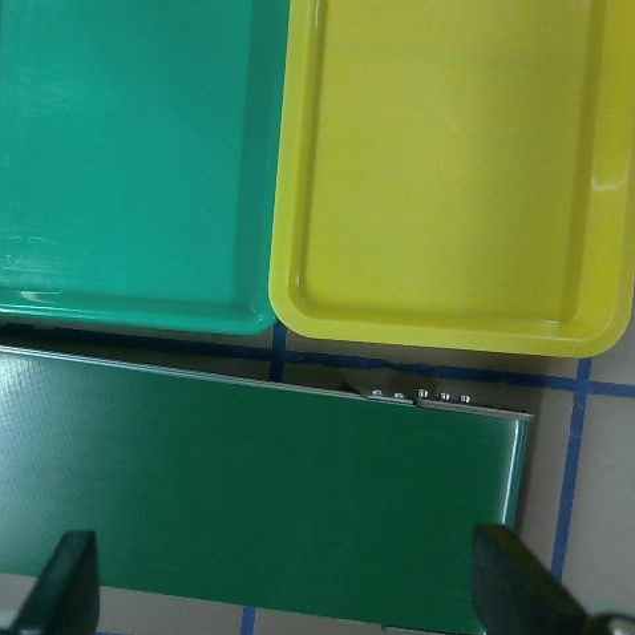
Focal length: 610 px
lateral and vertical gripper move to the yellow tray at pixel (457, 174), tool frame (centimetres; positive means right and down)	16, -14
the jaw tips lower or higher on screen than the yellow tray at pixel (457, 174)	lower
